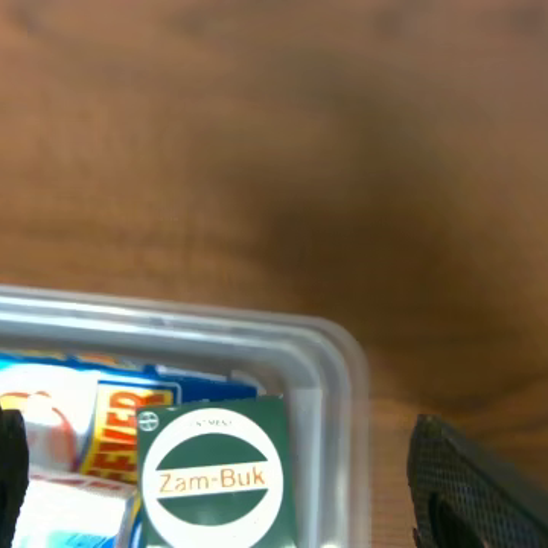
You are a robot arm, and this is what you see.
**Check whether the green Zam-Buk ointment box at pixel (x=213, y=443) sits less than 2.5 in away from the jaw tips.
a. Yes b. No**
b.

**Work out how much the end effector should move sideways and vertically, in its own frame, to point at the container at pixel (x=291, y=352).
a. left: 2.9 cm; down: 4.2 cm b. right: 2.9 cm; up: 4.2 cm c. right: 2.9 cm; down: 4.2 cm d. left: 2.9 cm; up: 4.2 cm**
c.

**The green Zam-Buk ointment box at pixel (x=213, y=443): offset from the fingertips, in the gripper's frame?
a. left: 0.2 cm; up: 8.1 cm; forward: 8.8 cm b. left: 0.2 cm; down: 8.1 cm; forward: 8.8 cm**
b.

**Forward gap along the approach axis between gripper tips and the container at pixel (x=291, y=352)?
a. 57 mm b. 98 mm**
b.

